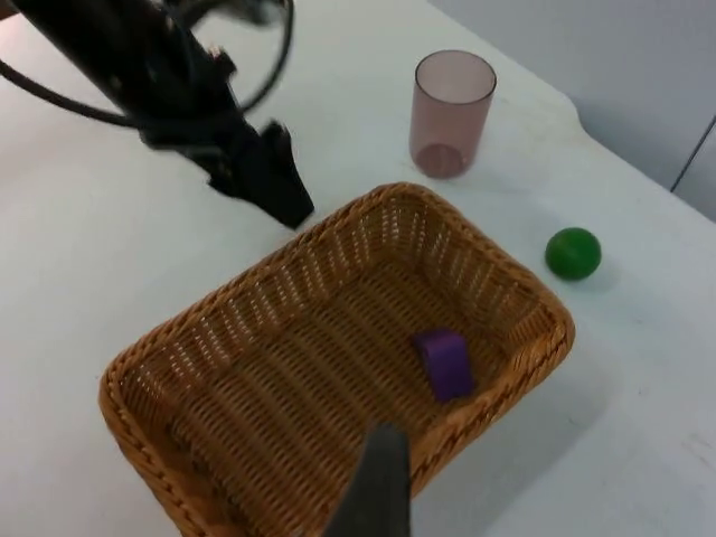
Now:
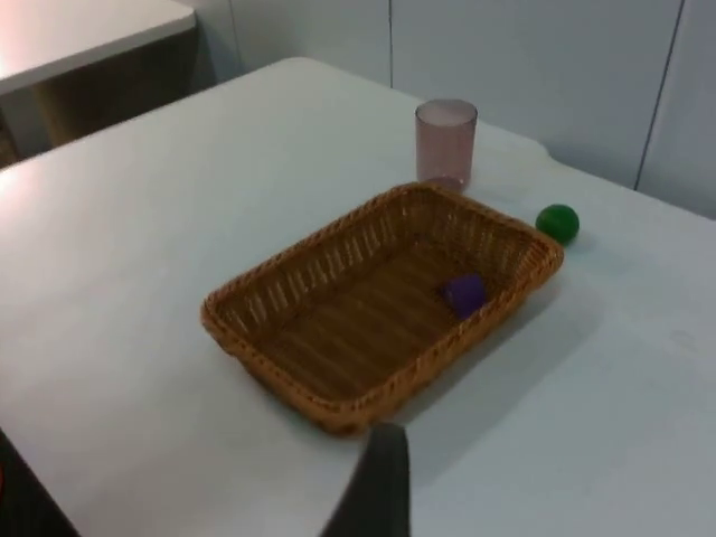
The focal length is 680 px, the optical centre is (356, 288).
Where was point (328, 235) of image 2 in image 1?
[280, 263]
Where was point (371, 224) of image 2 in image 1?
[340, 241]
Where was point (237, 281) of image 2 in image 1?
[155, 337]
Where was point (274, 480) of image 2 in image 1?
out of view
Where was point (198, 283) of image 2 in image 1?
[117, 291]
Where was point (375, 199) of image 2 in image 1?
[348, 208]
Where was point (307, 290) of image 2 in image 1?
[249, 331]
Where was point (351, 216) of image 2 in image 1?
[314, 235]
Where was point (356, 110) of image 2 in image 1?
[346, 15]
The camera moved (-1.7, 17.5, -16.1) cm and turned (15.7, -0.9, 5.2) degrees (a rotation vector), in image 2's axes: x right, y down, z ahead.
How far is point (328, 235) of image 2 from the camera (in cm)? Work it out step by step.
In image 1: (280, 263)
Lens distortion: small
With the camera's turn undone = (280, 263) rotated by (-15.7, 0.9, -5.2) degrees = (295, 459)
Shift in y = 459 − 235 = 224 px
Pixels from centre = 459 − 288 = 171 px
Depth = (focal length × move down − pixels from centre × move ahead) / shift = (680 × 17.5 − 171 × (-16.1)) / 224 = (11900 − (-2753.1)) / 224 = 14653.1 / 224 = 65.4 cm
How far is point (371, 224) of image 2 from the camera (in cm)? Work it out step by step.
In image 1: (340, 241)
Lens distortion: small
With the camera's turn undone = (340, 241) rotated by (-15.7, 0.9, -5.2) degrees = (355, 430)
Shift in y = 430 − 224 = 206 px
Pixels from centre = 430 − 288 = 142 px
Depth = (focal length × move down − pixels from centre × move ahead) / shift = (680 × 17.5 − 142 × (-16.1)) / 206 = (11900 − (-2286.2)) / 206 = 14186.2 / 206 = 68.9 cm
